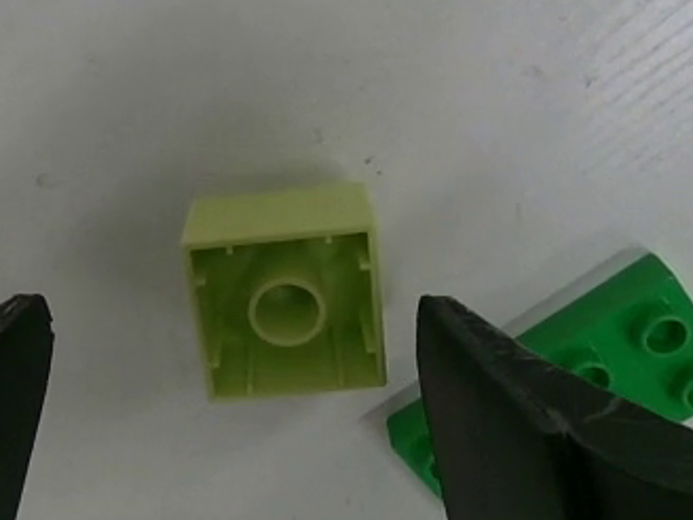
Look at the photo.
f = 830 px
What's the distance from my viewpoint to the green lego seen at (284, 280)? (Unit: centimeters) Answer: It's 13.5 cm away.
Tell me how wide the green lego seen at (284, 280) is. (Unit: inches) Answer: Probably around 1.2 in.
